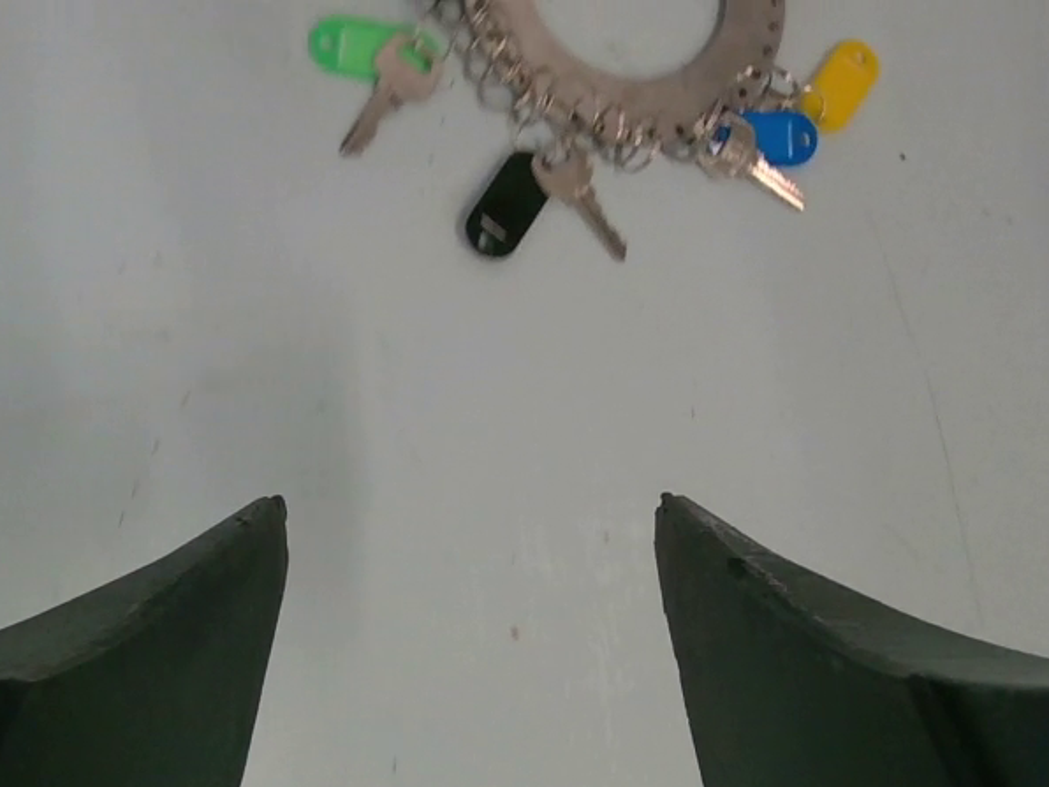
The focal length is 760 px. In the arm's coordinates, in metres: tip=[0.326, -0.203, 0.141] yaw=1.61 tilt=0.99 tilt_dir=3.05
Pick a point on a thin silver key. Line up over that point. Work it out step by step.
Thin silver key: pixel (403, 83)
Where the gripper would land: (409, 514)
Gap right in the picture ≈ -0.003 m
Gap up in the picture ≈ 0.164 m
Picture right, in the arm's axes = (cos(yaw), sin(yaw)) = (cos(1.61), sin(1.61)) = (-0.039, 0.999)
Picture up, in the arm's axes = (-sin(yaw), cos(yaw)) = (-0.999, -0.039)
Move = gap right · picture right + gap up · picture up = -0.003 · (-0.039, 0.999) + 0.164 · (-0.999, -0.039) = (-0.164, -0.009) m
New position = tip + move = (0.326, -0.203) + (-0.164, -0.009) = (0.162, -0.212) m
Distance to move = √((-0.164)² + (-0.009)²) = 0.164 m
Lined up to begin with (within 0.02 m)? 0.164 ≥ 0.02, so no
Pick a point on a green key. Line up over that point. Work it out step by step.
Green key: pixel (345, 39)
Where the gripper would land: (409, 514)
Gap right in the picture ≈ -0.025 m
Gap up in the picture ≈ 0.179 m
Picture right, in the arm's axes = (cos(yaw), sin(yaw)) = (cos(1.61), sin(1.61)) = (-0.039, 0.999)
Picture up, in the arm's axes = (-sin(yaw), cos(yaw)) = (-0.999, -0.039)
Move = gap right · picture right + gap up · picture up = -0.025 · (-0.039, 0.999) + 0.179 · (-0.999, -0.039) = (-0.178, -0.032) m
New position = tip + move = (0.326, -0.203) + (-0.178, -0.032) = (0.148, -0.235) m
Distance to move = √((-0.178)² + (-0.032)²) = 0.181 m
Lined up to begin with (within 0.02 m)? 0.181 ≥ 0.02, so no
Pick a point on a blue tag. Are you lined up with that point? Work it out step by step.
Blue tag: pixel (787, 132)
Where the gripper would land: (409, 514)
Gap right in the picture ≈ 0.156 m
Gap up in the picture ≈ 0.155 m
Picture right, in the arm's axes = (cos(yaw), sin(yaw)) = (cos(1.61), sin(1.61)) = (-0.039, 0.999)
Picture up, in the arm's axes = (-sin(yaw), cos(yaw)) = (-0.999, -0.039)
Move = gap right · picture right + gap up · picture up = 0.156 · (-0.039, 0.999) + 0.155 · (-0.999, -0.039) = (-0.161, 0.150) m
New position = tip + move = (0.326, -0.203) + (-0.161, 0.150) = (0.165, -0.053) m
Distance to move = √((-0.161)² + 0.150²) = 0.220 m
Lined up (within 0.02 m)? 0.220 ≥ 0.02, so no
